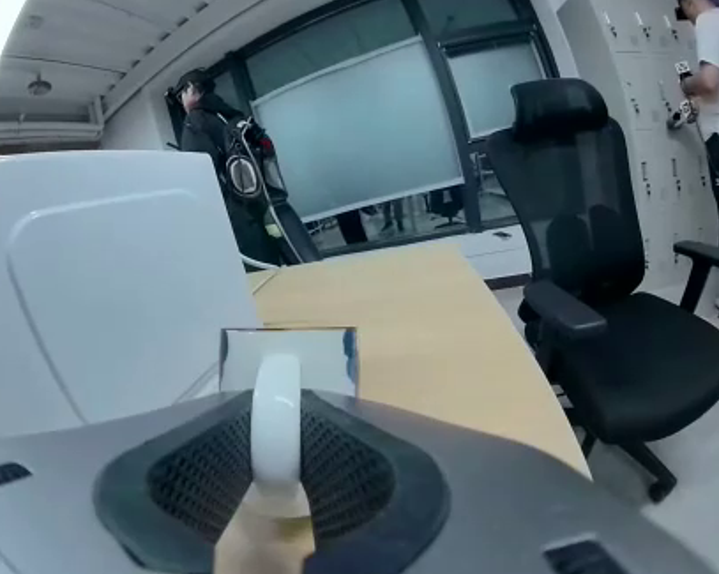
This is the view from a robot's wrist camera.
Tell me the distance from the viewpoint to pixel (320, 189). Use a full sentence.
Looking through the camera, pixel (320, 189) is about 241 cm away.
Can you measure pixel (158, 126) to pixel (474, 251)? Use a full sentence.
Pixel (158, 126) and pixel (474, 251) sit about 328 cm from each other.
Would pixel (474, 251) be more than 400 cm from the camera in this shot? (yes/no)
No
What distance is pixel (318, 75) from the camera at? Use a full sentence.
Along the camera's viewing axis, pixel (318, 75) is 198 cm out.
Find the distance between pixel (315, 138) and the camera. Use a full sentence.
The z-distance from the camera to pixel (315, 138) is 222 cm.
